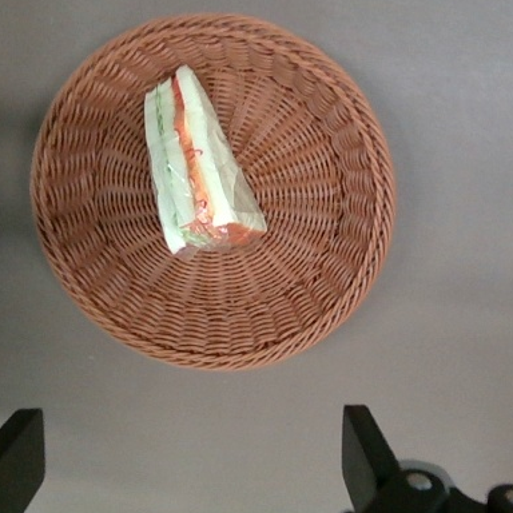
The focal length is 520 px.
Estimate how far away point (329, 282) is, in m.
0.452
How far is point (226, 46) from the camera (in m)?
0.401
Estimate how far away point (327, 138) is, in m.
0.444
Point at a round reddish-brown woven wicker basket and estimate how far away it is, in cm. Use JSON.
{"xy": [303, 259], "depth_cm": 46.9}
